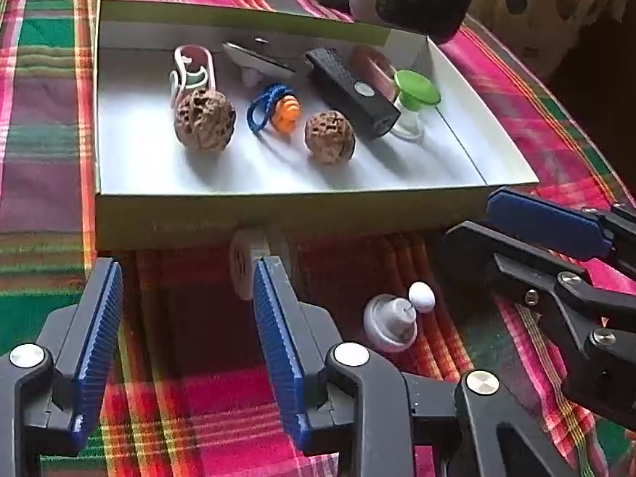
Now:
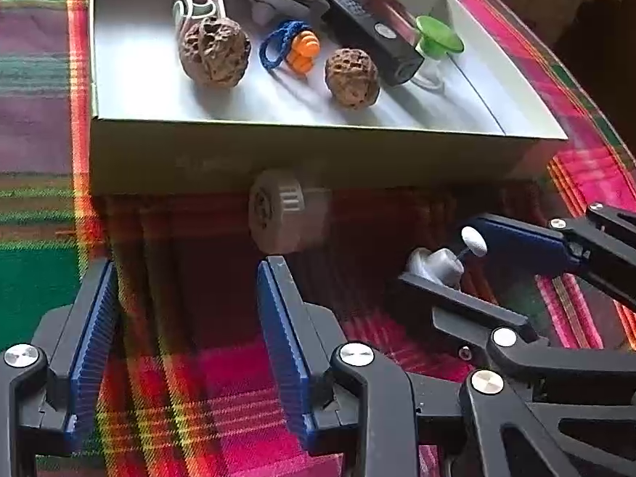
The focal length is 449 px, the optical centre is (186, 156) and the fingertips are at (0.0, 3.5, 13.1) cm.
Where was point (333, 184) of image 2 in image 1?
[305, 238]
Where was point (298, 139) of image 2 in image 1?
[275, 200]
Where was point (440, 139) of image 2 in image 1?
[409, 193]
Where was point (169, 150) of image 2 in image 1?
[163, 209]
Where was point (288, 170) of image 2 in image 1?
[260, 229]
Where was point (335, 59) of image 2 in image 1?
[312, 122]
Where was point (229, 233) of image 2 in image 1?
[213, 282]
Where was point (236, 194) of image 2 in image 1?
[220, 247]
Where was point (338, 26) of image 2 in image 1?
[321, 85]
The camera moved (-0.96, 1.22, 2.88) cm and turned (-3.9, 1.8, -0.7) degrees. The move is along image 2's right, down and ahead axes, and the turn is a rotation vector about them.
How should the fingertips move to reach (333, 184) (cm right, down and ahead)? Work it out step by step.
In image 1: (305, 238)
Lens distortion: small
With the camera's turn undone = (305, 238) rotated by (3.9, -1.8, 0.7) degrees = (288, 208)
Parallax in x = 288 - 333 = -45 px
Pixels from centre = 288 - 186 = 102 px
Depth = (focal length * move right - pixels from centre * move ahead) / parallax = (449 * (-0.96) - 102 * 2.88) / (-45) = (-431.04 - 293.76) / (-45) = -724.8 / (-45) = 16.1 cm
Right of the camera ~ 5.5 cm
Down from the camera ~ 1.1 cm
Offset = (right, down, depth) - fingertips = (5.5, 1.1, 16.1) - (0.0, 3.5, 13.1) = (5.5, -2.4, 3.0) cm
Between the fingers? no
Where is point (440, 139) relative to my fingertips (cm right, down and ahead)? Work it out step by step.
In image 1: (409, 193)
Lens distortion: too large to triangulate
Estimated depth ~ 15.0 cm
Right of the camera ~ 9.6 cm
Down from the camera ~ -0.6 cm
Offset = (right, down, depth) - fingertips = (9.6, -0.6, 15.0) - (0.0, 3.5, 13.1) = (9.6, -4.1, 1.9) cm
Between the fingers? no
